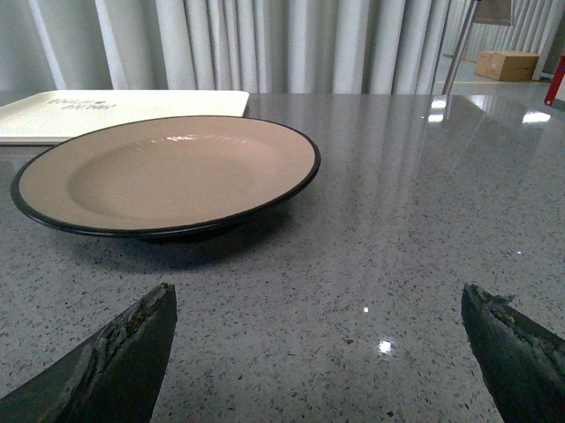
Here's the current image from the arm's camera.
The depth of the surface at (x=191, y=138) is 14.2 inches.
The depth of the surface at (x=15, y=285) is 8.5 inches.
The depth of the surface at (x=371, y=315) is 7.8 inches.
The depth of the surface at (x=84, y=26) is 26.4 inches.
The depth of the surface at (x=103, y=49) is 27.3 inches.
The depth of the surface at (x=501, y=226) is 11.1 inches.
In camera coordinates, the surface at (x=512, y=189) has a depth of 13.4 inches.
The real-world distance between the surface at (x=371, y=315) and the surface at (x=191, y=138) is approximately 10.1 inches.
